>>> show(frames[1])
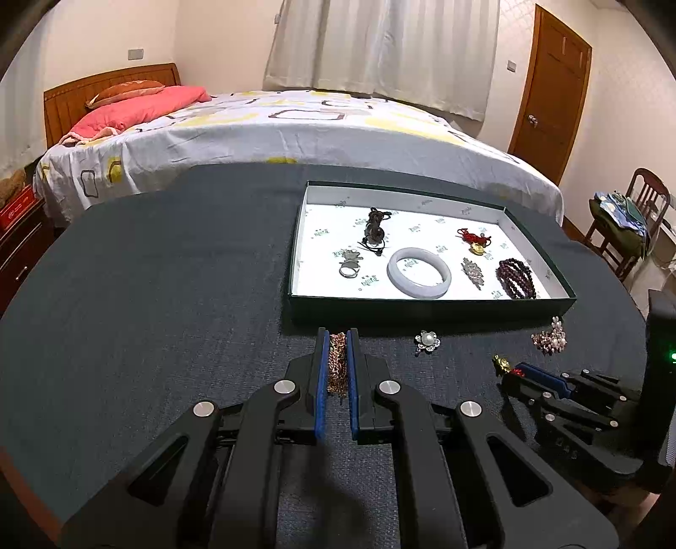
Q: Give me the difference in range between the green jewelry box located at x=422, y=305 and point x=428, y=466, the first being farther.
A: 0.150 metres.
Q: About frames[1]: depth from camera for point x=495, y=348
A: 0.203 metres.
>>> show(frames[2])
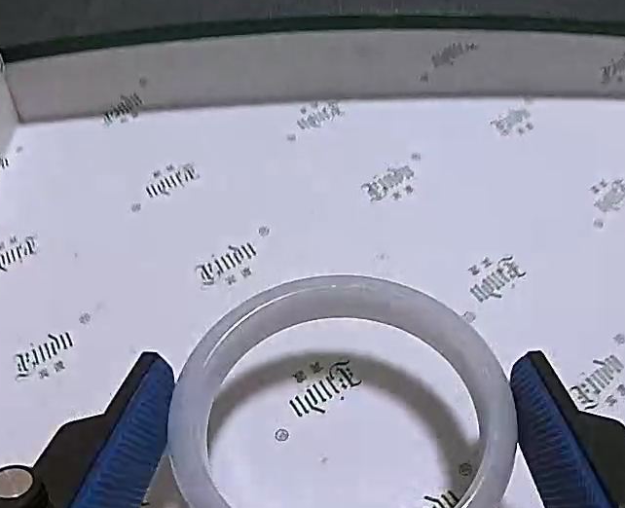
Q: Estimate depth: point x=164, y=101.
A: 0.219 metres.
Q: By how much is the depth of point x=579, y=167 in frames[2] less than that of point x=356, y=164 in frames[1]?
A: 0.363 metres.
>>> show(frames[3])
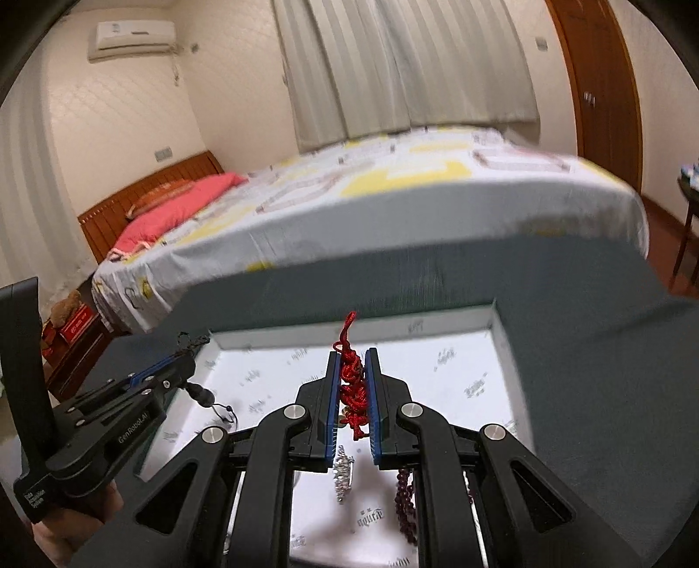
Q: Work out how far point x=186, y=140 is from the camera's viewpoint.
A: 1.627 metres.
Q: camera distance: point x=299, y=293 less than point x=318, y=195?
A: Yes.
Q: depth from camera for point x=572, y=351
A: 0.180 metres.
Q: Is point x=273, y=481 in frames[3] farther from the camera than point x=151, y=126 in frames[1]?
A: No.
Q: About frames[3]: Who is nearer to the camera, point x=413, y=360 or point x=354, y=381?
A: Point x=354, y=381.
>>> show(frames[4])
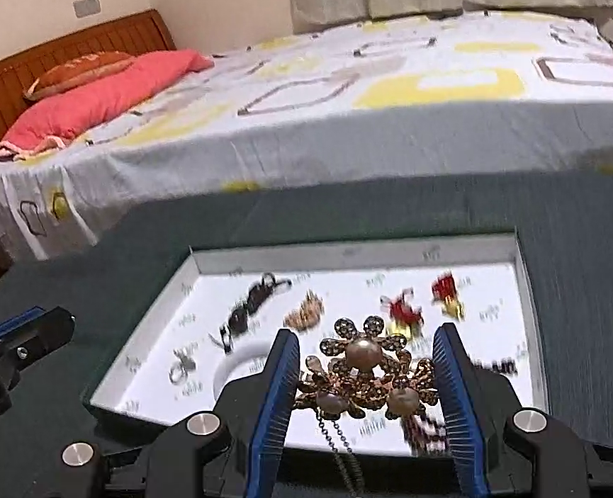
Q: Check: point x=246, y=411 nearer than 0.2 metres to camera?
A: Yes.
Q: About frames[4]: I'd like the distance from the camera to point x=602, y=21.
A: 1.362 metres.
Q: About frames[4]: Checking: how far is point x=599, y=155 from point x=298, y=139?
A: 0.436 metres.
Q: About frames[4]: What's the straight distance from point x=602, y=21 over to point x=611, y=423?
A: 1.919 metres.
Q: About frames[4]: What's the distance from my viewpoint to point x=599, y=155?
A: 0.467 metres.
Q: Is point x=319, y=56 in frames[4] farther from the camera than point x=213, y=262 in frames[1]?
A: Yes.
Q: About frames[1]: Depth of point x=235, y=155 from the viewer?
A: 0.547 metres.
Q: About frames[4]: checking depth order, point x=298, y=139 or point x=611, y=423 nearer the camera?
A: Point x=611, y=423.
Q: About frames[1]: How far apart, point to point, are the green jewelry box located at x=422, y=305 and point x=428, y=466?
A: 0.157 metres.
